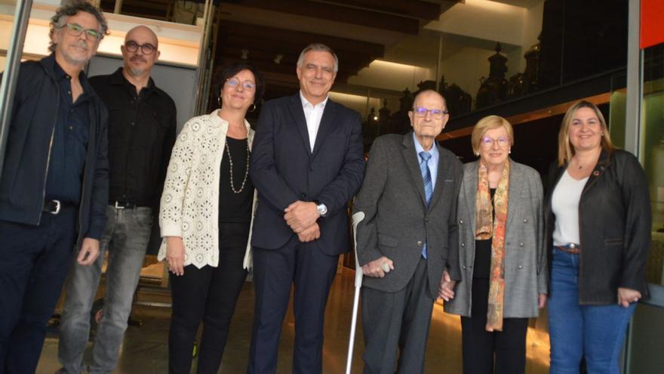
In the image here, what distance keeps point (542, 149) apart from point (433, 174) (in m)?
7.60

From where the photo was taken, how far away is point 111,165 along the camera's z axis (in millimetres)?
2730

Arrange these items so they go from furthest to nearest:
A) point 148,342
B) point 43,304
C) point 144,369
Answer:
point 148,342
point 144,369
point 43,304

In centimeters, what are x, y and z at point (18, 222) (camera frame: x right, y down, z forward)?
(-120, 14, 206)

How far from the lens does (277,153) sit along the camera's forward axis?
259 centimetres

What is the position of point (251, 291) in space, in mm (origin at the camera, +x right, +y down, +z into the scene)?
(-1130, 1465, 7547)

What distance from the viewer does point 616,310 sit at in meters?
2.46

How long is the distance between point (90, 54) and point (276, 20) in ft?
26.4

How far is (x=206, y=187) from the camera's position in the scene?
8.43ft

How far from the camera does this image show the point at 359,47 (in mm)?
10836

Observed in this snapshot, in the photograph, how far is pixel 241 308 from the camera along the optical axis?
5.85 meters

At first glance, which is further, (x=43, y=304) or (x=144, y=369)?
(x=144, y=369)

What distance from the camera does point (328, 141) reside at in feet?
8.60

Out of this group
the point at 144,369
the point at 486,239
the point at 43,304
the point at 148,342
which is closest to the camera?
the point at 43,304

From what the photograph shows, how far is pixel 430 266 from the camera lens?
2531 millimetres

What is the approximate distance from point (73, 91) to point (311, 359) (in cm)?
161

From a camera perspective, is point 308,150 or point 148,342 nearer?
point 308,150

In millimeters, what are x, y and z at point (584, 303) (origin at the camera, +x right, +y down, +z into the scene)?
(1167, 537, 2480)

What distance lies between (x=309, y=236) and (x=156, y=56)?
142cm

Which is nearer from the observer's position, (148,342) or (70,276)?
(70,276)

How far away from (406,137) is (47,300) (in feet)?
5.85

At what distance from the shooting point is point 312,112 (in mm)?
2711

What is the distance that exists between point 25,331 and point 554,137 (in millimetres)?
7991
